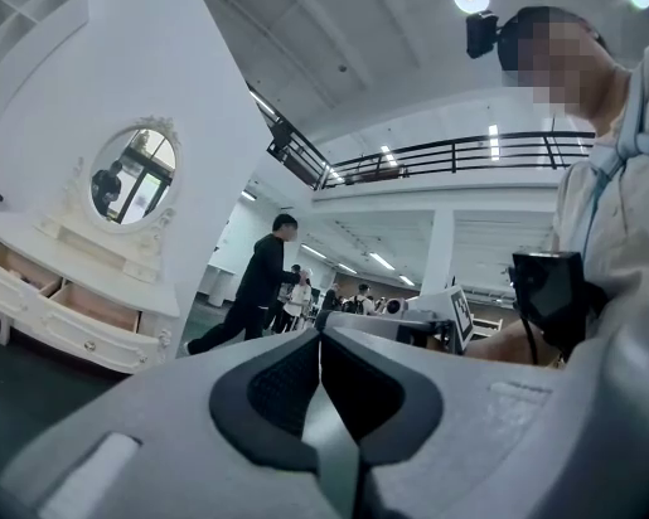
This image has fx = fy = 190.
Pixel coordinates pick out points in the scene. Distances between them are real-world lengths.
Point (410, 127) lies at a distance from point (490, 173) of about 2.9 metres.
Point (339, 175) lies at a distance from point (266, 160) of about 1.6 metres.
Point (373, 185) lies at a distance from point (303, 98) of about 3.5 metres.
The scene depth at point (444, 168) is 2.3 metres.
Point (303, 98) lies at roughly 3.9 metres from the camera.
